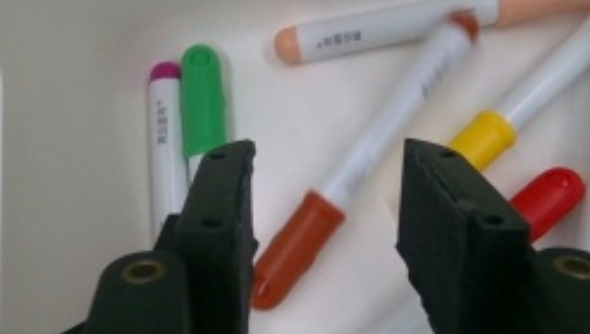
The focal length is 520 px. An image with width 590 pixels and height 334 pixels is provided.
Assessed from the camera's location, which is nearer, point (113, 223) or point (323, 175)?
point (113, 223)

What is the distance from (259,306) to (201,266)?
0.124m

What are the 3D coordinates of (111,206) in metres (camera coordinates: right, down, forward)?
(-0.066, 0.014, 0.184)

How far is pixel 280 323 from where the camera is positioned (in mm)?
195

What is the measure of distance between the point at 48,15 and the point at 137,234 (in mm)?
84

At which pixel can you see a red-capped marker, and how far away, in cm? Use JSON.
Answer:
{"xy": [545, 201], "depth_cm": 18.4}

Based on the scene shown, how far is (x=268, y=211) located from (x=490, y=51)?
0.361 ft

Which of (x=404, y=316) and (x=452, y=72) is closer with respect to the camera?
(x=404, y=316)

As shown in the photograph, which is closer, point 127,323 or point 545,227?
point 127,323

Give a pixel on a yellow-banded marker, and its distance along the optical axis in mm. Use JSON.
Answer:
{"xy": [545, 87], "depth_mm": 195}

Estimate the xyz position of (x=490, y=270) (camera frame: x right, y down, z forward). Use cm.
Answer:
(2.8, 1.5, 7.4)

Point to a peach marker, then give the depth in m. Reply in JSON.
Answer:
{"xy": [447, 8], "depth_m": 0.204}

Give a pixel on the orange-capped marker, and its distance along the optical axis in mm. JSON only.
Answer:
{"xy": [369, 156], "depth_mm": 204}

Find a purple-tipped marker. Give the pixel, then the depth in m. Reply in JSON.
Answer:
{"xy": [166, 139], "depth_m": 0.202}

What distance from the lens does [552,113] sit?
20.1 centimetres

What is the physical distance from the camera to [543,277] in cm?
6.9

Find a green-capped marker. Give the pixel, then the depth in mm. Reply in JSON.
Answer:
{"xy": [204, 99], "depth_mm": 196}

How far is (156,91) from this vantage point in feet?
0.673

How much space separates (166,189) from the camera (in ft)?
0.644

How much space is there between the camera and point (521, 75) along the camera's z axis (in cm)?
20.7

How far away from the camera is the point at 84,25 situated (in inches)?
6.91

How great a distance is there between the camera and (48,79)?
15.6 cm
